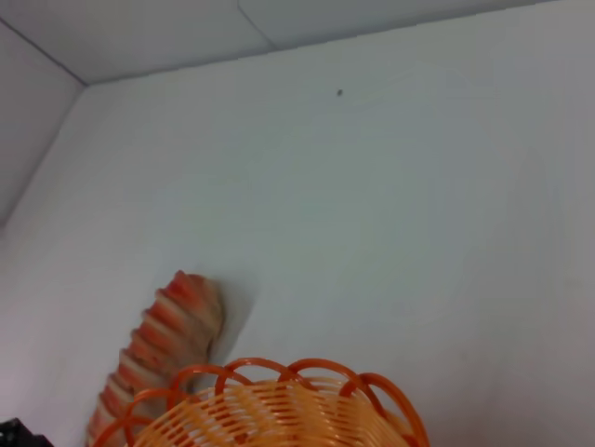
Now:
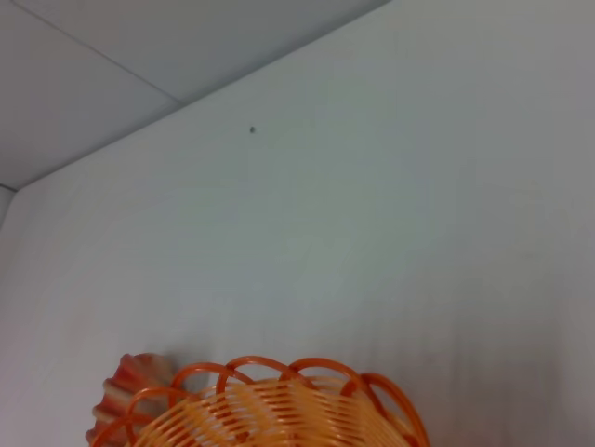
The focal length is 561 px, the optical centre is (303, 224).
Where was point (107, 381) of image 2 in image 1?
[159, 291]
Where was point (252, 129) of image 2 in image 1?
[339, 93]
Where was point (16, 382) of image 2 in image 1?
[60, 267]
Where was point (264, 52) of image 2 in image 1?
[369, 20]
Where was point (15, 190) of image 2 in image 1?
[85, 84]
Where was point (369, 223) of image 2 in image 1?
[438, 213]
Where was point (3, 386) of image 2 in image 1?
[46, 267]
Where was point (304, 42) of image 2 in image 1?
[412, 20]
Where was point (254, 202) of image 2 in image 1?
[327, 163]
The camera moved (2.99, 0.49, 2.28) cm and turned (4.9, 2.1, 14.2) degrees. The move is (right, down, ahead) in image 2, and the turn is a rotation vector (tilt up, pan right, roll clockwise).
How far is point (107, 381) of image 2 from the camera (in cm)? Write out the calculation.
Same point in image 1: (159, 291)
Lens distortion: small
With the camera's turn undone = (159, 291) rotated by (-4.9, -2.1, -14.2) degrees = (162, 378)
Disparity in x = 162 - 107 = 55 px
Pixels from centre = 162 - 303 = -141 px
Depth = (focal length · move right - pixels from centre · move ahead) / disparity = (561 · 2.99 - (-141) · 2.28) / 55 = (1677.39 - (-321.48)) / 55 = 1998.87 / 55 = 36.3 cm
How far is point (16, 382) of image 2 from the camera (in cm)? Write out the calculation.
Same point in image 1: (60, 267)
Lens distortion: small
With the camera's turn undone = (60, 267) rotated by (-4.9, -2.1, -14.2) degrees = (56, 379)
Disparity in x = 56 - 16 = 40 px
Pixels from centre = 56 - 303 = -247 px
Depth = (focal length · move right - pixels from centre · move ahead) / disparity = (561 · 2.99 - (-247) · 2.28) / 40 = (1677.39 - (-563.16)) / 40 = 2240.55 / 40 = 56.0 cm
